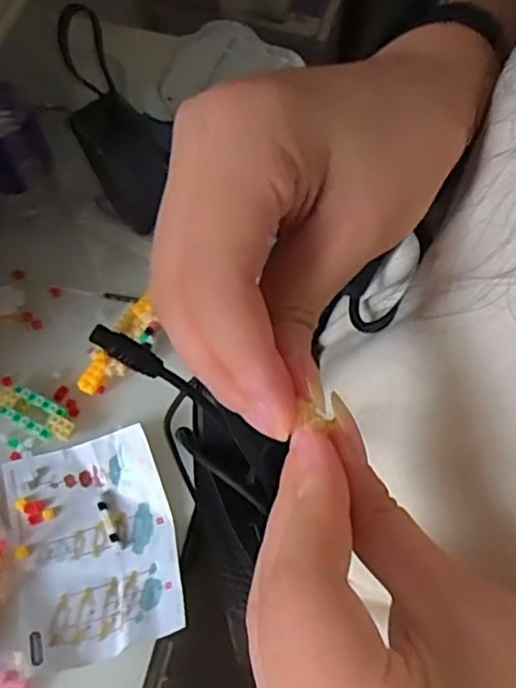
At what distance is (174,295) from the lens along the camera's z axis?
173 millimetres

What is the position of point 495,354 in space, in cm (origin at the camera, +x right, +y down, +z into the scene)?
(7.4, 0.3, 20.1)

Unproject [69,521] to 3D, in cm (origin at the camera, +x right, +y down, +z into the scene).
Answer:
(-15.0, 14.2, 51.5)

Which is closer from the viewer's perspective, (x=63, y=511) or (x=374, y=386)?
(x=374, y=386)

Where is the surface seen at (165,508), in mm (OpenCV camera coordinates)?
(-74, 131, 514)

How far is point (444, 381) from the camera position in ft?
0.742

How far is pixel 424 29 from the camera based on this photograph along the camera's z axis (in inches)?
8.89

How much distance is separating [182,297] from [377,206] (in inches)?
2.43

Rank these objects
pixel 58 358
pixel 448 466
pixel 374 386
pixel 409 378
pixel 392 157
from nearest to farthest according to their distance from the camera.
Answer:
pixel 392 157 < pixel 448 466 < pixel 409 378 < pixel 374 386 < pixel 58 358

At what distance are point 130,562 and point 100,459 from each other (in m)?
0.085

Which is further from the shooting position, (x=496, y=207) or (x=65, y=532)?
(x=65, y=532)

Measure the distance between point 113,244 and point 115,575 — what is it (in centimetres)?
30.2

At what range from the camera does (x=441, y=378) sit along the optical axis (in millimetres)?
229

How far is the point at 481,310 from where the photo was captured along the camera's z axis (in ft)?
0.682

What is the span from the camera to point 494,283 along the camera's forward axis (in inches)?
7.95

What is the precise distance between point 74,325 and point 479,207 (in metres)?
0.449

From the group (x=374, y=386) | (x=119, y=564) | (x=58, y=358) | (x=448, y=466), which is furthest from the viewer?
(x=58, y=358)

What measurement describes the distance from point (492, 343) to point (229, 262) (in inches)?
3.64

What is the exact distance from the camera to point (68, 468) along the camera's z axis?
1.740ft

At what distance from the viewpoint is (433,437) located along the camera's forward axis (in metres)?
0.230

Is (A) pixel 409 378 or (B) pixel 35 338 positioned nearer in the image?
(A) pixel 409 378

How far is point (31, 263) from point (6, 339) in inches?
3.21

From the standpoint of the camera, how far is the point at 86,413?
55.7 cm
